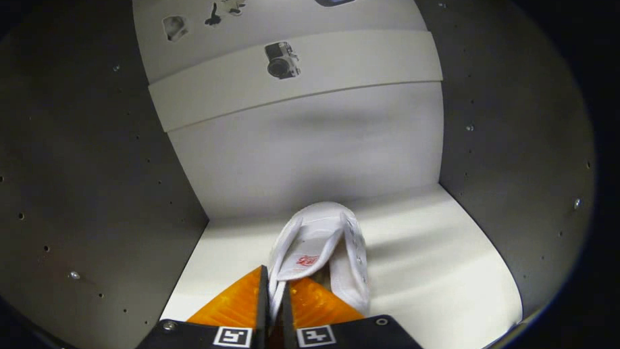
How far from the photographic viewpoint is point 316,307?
91 millimetres

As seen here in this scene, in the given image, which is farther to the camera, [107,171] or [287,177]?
[287,177]

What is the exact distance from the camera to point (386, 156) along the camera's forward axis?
26.2cm

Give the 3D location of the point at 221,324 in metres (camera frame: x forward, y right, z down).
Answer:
(0.068, -0.034, 0.074)

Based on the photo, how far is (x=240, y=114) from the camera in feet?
0.755

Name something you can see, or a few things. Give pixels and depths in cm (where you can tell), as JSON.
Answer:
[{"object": "shoe cabinet", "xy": [59, 182]}, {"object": "pale shelf", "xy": [432, 264], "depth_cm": 17.6}, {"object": "white shoe", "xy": [325, 250]}, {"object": "higher shelf", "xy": [296, 84], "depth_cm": 21.7}]

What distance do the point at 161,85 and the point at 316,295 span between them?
0.937 ft

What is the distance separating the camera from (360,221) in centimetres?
25.9

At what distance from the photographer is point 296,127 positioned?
0.241 meters

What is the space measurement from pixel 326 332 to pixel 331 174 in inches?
8.73

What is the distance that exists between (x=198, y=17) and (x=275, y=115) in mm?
172

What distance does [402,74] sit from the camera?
0.211m

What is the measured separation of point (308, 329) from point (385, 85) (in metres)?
0.251

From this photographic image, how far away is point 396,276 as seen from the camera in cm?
17.6

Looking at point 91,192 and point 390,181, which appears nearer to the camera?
point 91,192

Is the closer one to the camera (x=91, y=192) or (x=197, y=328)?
(x=197, y=328)

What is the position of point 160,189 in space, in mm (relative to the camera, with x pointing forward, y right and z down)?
(211, -169, 20)

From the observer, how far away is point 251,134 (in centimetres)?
24.3
